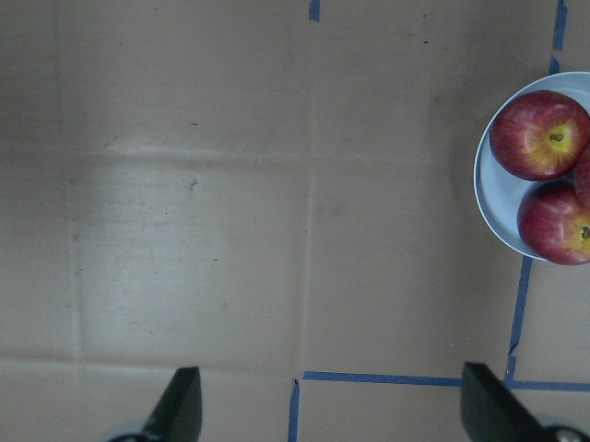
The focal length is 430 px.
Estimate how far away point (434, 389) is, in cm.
47.8
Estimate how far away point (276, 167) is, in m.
0.433
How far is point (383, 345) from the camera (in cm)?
46.8
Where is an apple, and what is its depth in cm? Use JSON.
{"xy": [539, 133], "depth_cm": 35.5}
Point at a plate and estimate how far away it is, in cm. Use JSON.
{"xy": [501, 191], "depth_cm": 42.7}
